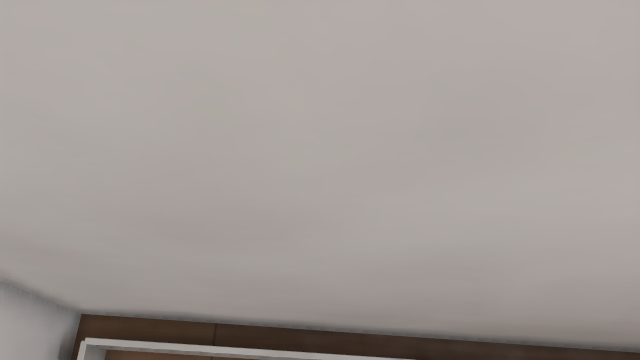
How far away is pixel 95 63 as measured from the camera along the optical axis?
0.181m

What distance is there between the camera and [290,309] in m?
0.688

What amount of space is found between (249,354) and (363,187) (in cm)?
58.1

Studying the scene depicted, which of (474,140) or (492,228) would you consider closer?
(474,140)

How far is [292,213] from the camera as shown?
1.048ft

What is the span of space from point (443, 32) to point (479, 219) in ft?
0.590

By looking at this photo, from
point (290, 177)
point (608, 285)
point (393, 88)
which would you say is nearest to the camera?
point (393, 88)

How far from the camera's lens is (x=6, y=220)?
0.371 metres

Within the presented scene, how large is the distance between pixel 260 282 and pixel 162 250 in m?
0.133

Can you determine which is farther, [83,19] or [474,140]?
[474,140]

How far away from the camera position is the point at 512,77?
17.4 centimetres

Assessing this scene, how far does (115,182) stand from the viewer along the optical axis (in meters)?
0.288

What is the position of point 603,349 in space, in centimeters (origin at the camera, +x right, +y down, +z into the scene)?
(51.2, 30.6, 91.1)

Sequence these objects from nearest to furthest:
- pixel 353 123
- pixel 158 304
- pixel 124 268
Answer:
pixel 353 123 < pixel 124 268 < pixel 158 304

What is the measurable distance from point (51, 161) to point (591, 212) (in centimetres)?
29.8

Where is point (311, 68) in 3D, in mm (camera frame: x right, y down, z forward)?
(-3, -39, 176)

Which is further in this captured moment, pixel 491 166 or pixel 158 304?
pixel 158 304

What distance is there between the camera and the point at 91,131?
230 millimetres

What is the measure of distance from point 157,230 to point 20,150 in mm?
133

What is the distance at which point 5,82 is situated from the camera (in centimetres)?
19.6

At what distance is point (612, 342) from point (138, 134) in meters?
0.853

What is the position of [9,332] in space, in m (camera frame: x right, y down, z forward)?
(-0.395, 0.194, 0.642)

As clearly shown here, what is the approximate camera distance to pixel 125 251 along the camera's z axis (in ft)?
1.436
